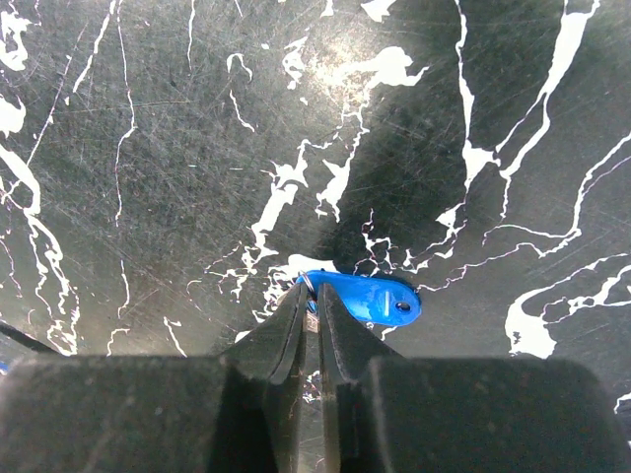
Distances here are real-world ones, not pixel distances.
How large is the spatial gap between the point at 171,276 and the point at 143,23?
109 millimetres

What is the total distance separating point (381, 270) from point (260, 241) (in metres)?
0.047

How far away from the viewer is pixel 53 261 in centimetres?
21.0

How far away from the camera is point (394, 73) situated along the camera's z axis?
10.0 centimetres

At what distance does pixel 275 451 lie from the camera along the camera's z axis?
0.068 metres

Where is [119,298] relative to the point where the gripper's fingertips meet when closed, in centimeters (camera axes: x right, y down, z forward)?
(-10.6, 1.2, 6.1)

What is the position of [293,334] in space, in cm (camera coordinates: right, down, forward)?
(-0.6, 2.4, 9.9)

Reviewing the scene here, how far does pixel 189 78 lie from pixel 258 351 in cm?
8.7

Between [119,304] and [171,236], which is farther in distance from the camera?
[119,304]

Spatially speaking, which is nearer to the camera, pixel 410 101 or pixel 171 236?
pixel 410 101

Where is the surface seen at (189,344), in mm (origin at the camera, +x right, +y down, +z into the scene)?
(-71, 58, 216)

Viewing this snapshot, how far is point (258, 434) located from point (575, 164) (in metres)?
0.099

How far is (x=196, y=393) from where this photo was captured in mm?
35

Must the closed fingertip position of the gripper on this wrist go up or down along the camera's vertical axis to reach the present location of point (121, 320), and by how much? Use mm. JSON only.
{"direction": "down", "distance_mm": 27}

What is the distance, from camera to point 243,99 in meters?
0.117

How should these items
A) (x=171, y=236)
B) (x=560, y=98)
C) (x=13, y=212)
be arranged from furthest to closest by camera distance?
(x=13, y=212) → (x=171, y=236) → (x=560, y=98)

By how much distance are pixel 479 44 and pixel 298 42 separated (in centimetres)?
4.5

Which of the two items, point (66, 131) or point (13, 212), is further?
point (13, 212)

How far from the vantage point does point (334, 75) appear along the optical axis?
105 millimetres

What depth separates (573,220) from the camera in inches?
4.22

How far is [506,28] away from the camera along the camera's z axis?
3.41 inches

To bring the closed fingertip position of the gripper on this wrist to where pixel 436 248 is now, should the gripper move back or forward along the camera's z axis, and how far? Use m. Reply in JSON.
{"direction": "back", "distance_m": 0.022}

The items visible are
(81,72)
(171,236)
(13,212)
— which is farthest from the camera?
(13,212)

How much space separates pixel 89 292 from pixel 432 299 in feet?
0.614

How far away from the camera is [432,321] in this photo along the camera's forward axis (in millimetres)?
147

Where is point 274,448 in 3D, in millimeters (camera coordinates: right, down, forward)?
(-7, 36, 66)

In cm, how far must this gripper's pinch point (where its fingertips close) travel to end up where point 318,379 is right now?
6.9
